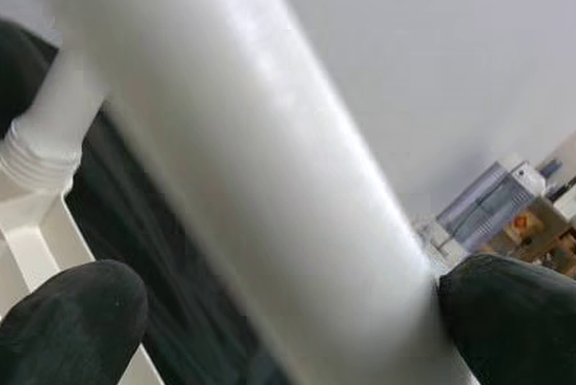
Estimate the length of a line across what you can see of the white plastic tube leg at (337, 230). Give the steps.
Real span: about 3.4 cm
Opposite edges: (234, 291), (394, 197)
Span in the image = sqrt((394 - 234)^2 + (291 - 197)^2) = 186 px
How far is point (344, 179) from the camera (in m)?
0.085
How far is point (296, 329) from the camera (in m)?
0.089
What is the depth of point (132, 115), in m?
0.084
